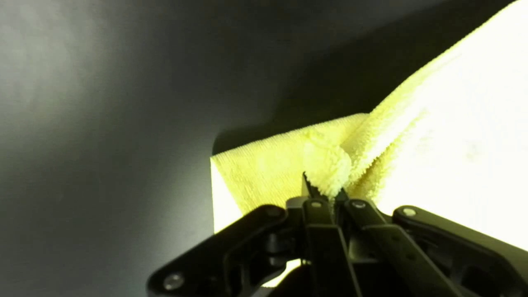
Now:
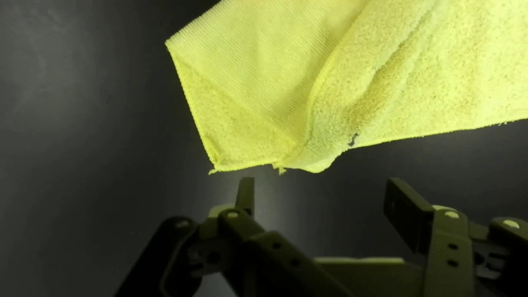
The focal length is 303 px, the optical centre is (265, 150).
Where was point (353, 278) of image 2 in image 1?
on the gripper
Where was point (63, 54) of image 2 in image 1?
[118, 192]
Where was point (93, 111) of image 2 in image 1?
[128, 233]
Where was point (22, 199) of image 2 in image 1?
[39, 284]
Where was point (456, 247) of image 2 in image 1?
on the gripper
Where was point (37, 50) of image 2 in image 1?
[97, 185]
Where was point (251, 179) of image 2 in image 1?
on the gripper
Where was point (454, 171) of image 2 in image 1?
out of view
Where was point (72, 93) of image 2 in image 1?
[116, 218]
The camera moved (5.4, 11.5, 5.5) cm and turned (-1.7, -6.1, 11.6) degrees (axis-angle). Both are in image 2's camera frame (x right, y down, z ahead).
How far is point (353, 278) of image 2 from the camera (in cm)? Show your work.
Match in image 1: it moves with the camera, so can't triangulate
Depth by eye ≈ 8.9 cm
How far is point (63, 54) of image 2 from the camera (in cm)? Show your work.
Match in image 1: (118, 192)
Lens distortion: small
Without the rotation = (118, 192) rotated by (1.7, 6.1, -11.6) degrees = (166, 206)
Disparity in y = 206 - 54 = 152 px
Pixels from centre = 206 - 150 = 56 px
Depth = (focal length * move down - pixels from centre * move ahead) / disparity = (303 * 11.5 - 56 * 5.5) / 152 = (3484.5 - 308) / 152 = 3176.5 / 152 = 20.9 cm
